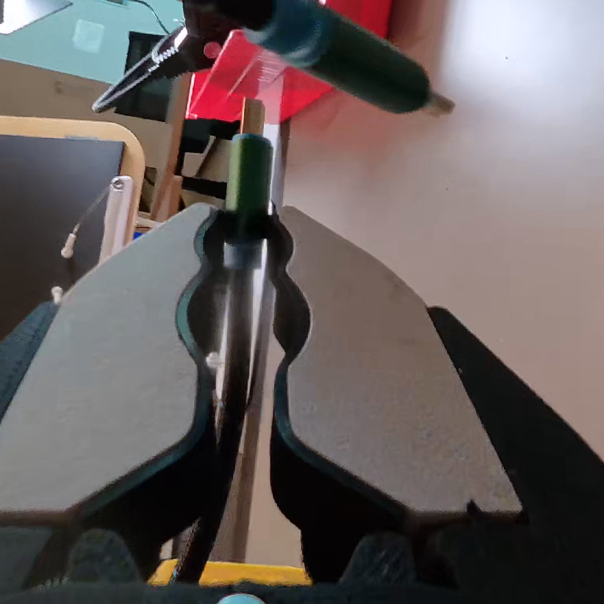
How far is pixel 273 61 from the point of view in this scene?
377 mm

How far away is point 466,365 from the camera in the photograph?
0.088 metres

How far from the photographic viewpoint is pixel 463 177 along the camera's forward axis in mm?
263

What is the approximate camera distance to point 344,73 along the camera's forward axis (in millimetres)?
91

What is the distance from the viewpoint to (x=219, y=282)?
59.2 centimetres

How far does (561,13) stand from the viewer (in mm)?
214

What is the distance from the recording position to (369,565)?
0.203 feet
